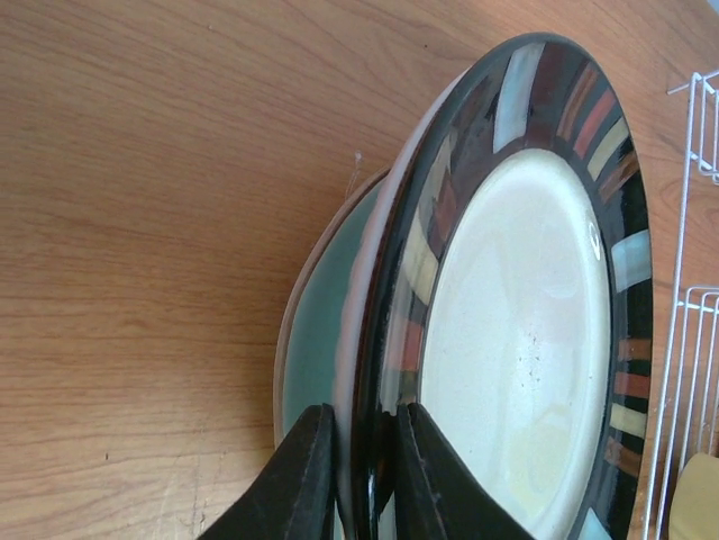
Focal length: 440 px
From the viewpoint of this photo, the spot at pixel column 507, row 127 is 138 millimeters away.
The spot at pixel column 681, row 278 lies at roughly 364 millimeters from the camera.
The distance between the lens and the spot at pixel column 701, row 353 is 386 millimeters.
Of the spot at pixel column 121, row 447 and the spot at pixel column 308, row 149, the lower depth value goes to the spot at pixel column 121, row 447.
